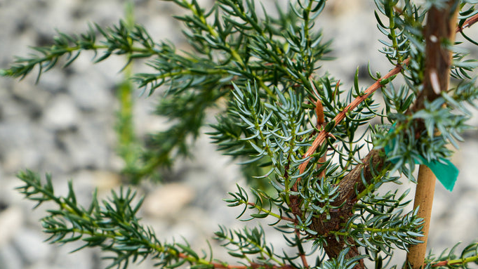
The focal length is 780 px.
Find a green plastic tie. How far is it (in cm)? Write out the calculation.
Pixel: (437, 168)
Edge pixels: (388, 143), (456, 179)
Size in the image = sqrt((456 - 388)**2 + (179 - 143)**2) = 77 px
Actual size ~ 3.9 cm
Depth = focal length * actual size / size in the image = 780 * 3.9 / 77 = 39.5 cm
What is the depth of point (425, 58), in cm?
36.4
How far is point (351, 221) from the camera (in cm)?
41.7
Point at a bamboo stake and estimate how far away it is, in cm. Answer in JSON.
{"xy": [415, 263], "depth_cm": 44.5}
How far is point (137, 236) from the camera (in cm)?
46.1
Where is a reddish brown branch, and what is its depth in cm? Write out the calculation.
Pixel: (349, 109)
Edge pixels: (300, 167), (409, 57)
Size in the image = sqrt((409 - 300)**2 + (167 - 57)**2) = 155 px
Actual size ~ 8.1 cm
Depth = focal length * actual size / size in the image = 780 * 8.1 / 155 = 40.8 cm
